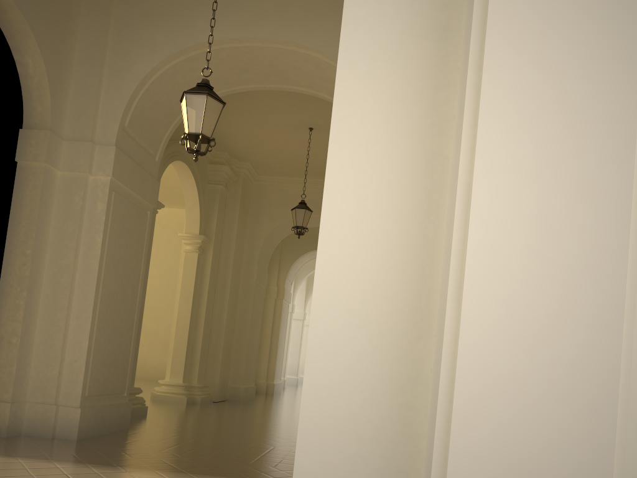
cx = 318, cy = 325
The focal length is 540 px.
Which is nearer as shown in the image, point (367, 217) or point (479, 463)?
point (479, 463)

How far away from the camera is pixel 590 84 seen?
6.44 feet

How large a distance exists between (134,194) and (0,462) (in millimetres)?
4299

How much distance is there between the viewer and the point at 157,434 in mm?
8396

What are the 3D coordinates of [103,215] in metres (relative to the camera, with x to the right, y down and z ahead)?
(-2.93, -1.51, 7.43)

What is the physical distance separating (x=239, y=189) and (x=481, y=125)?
541 inches

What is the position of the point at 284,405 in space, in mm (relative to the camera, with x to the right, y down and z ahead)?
(-1001, 2346, 16080)

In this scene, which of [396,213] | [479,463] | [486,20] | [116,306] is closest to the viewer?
[479,463]

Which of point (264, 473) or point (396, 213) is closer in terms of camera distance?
point (396, 213)

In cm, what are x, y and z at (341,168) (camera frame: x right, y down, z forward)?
(11, -71, 246)

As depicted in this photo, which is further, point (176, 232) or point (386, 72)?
point (176, 232)

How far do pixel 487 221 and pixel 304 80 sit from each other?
718cm

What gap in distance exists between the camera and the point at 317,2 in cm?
730

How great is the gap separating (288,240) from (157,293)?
5.45 m

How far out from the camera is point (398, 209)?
2.41 metres

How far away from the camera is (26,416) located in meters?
7.18

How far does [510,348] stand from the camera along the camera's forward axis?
192cm

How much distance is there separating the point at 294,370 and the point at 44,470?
2380 centimetres

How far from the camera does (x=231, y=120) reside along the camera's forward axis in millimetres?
12349

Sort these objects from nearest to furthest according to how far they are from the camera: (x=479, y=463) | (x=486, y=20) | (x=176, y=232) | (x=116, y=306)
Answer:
(x=479, y=463) < (x=486, y=20) < (x=116, y=306) < (x=176, y=232)

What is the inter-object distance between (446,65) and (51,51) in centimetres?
658

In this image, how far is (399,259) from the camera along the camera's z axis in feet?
7.85

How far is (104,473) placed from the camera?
5.54 m
